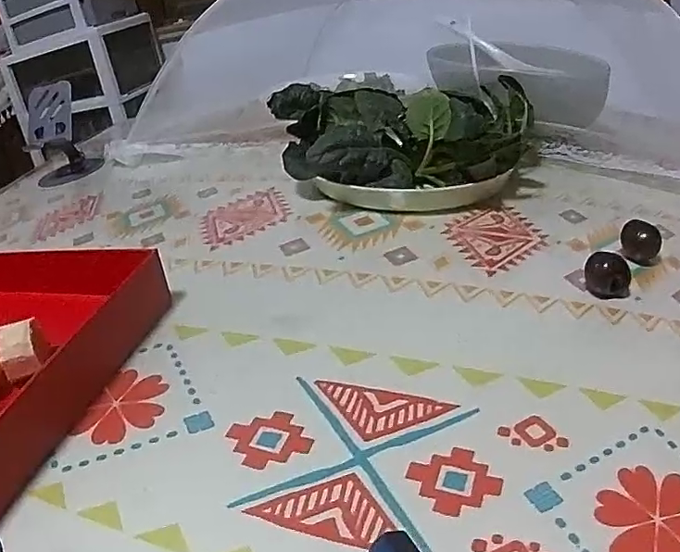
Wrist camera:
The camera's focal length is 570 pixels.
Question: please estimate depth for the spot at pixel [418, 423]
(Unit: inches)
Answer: Roughly 9.1 in.

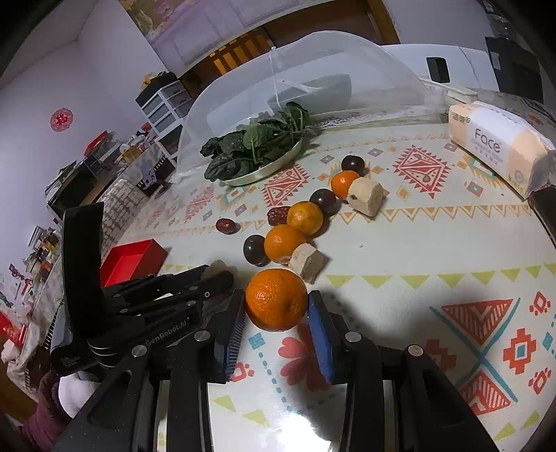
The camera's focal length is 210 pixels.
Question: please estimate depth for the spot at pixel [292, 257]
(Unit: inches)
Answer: Roughly 6.5 in.

